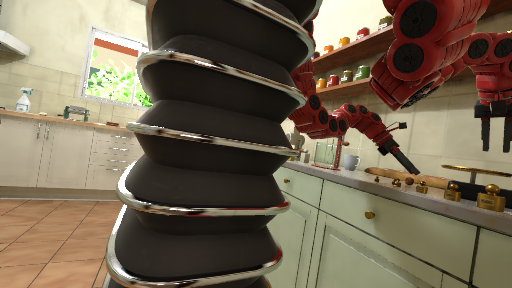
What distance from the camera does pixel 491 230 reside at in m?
0.437

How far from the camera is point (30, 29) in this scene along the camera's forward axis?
2483mm

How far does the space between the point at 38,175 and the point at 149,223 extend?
2.953 meters

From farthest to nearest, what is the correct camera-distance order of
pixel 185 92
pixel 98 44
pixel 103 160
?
1. pixel 98 44
2. pixel 103 160
3. pixel 185 92

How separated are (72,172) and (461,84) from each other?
3.359 metres

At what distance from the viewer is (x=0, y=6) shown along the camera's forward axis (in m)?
2.286

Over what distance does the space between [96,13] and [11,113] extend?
5.392 feet

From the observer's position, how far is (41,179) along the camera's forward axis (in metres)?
2.176

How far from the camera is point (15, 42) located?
7.341 feet

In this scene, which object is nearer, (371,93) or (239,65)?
(239,65)

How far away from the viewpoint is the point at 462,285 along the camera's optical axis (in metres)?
0.462

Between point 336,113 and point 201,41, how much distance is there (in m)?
0.636

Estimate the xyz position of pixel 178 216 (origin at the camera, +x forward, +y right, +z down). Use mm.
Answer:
(195, -74, 69)

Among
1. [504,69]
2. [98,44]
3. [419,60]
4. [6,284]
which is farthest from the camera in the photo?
[98,44]

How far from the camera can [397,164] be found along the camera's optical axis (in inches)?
46.18

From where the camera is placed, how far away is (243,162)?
0.743 ft

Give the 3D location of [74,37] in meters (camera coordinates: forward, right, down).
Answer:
(2.663, -2.363, -1.387)

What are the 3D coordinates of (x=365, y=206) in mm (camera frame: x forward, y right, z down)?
(692, 370, 211)

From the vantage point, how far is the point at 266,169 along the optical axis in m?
0.247

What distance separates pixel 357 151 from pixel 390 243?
898 millimetres

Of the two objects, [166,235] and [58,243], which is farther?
[58,243]

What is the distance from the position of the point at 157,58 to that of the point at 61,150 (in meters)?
2.894

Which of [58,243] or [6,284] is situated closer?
[6,284]
